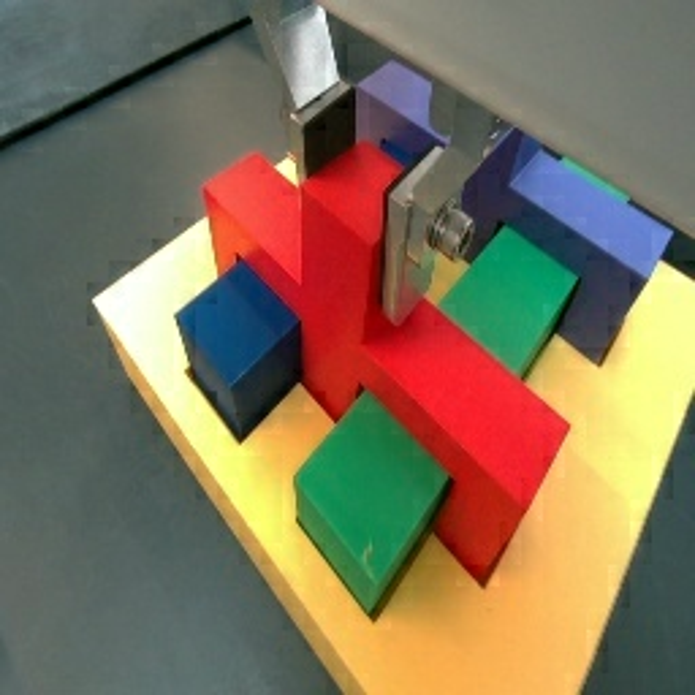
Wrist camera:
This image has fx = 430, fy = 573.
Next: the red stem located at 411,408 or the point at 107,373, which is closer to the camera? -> red stem located at 411,408
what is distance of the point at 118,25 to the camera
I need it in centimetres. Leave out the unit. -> 38.9
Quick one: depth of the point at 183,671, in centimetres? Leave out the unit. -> 18.2
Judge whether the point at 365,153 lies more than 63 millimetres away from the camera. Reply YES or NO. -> YES
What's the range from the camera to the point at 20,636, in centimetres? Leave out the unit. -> 18.6
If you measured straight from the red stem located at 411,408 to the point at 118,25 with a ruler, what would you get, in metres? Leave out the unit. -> 0.415
